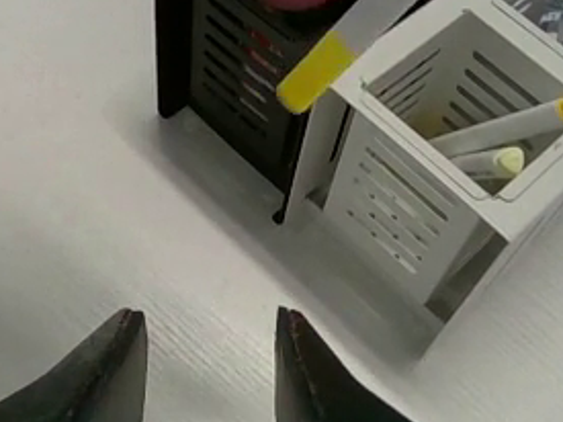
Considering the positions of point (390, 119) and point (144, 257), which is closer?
point (390, 119)

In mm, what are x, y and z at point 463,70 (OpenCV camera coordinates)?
(91, -70, 408)

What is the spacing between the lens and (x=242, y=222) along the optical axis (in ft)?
1.513

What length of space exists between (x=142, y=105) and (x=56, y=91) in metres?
0.054

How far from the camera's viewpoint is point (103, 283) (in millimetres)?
431

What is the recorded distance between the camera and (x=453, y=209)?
34.6cm

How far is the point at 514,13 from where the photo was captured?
1.265 ft

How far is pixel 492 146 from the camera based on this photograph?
40.3cm

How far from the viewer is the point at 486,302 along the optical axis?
0.452m

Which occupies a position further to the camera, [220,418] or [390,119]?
[220,418]

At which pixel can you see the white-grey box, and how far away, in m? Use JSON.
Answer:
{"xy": [408, 197], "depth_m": 0.369}

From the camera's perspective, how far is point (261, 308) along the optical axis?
434mm

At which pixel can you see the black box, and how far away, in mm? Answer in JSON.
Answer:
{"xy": [226, 66], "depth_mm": 423}

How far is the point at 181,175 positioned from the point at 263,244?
0.066 metres

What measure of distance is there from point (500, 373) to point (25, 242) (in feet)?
0.879

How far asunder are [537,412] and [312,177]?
6.71 inches

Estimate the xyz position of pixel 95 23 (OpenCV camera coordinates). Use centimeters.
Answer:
(-12.3, -12.3, 52.8)

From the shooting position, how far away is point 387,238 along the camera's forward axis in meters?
0.407

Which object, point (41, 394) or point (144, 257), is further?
point (144, 257)
